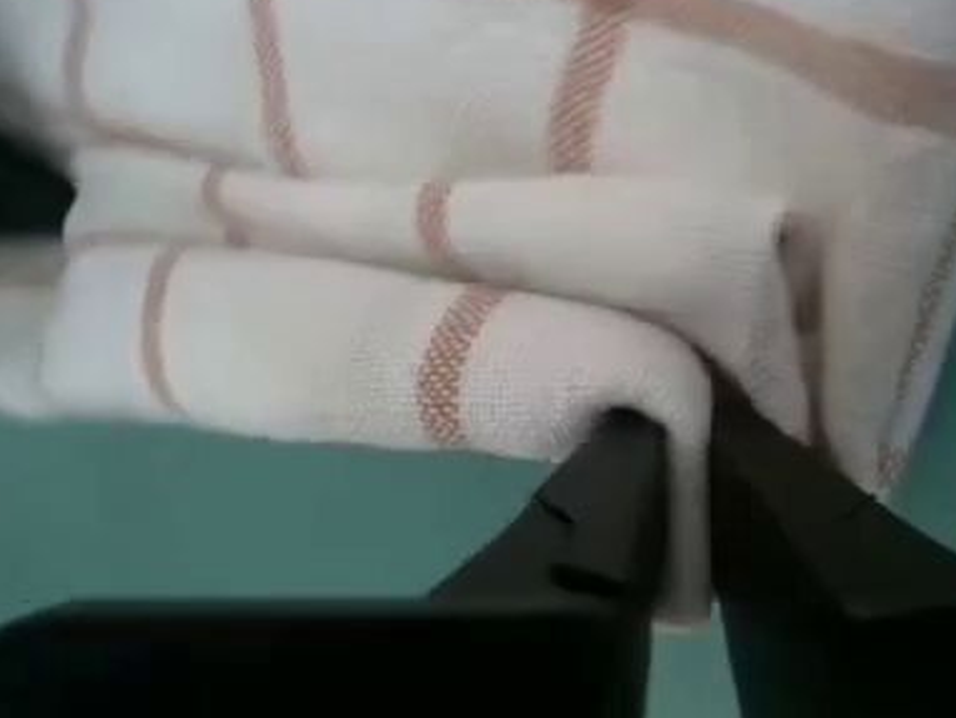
> Do the jaws appear to the right of the cloth @ (536,118)?
[1] No
[2] Yes
2
> To avoid the strip @ (917,91), does the gripper go right or left?
[1] left
[2] right
1
> After the gripper moves 6.4 cm in its pointing direction, are the fingertips short of the point level with the cloth @ (536,118)?
[1] No
[2] Yes
1
> Should the gripper go down or up in the frame to narrow its gap to the strip @ (917,91)?
[1] up
[2] down
1
